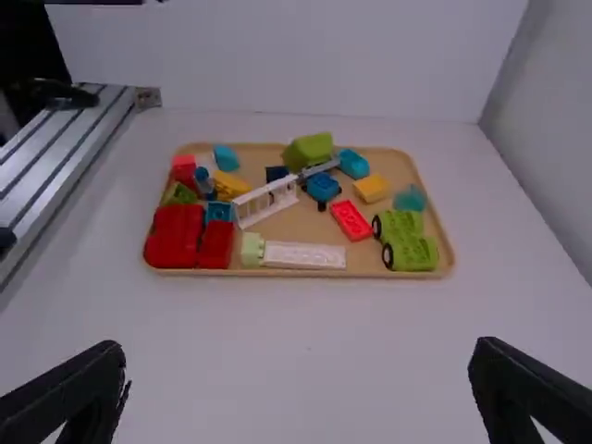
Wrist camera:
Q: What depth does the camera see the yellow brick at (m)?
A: 0.515m
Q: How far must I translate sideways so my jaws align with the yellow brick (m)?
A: Right 0.104m
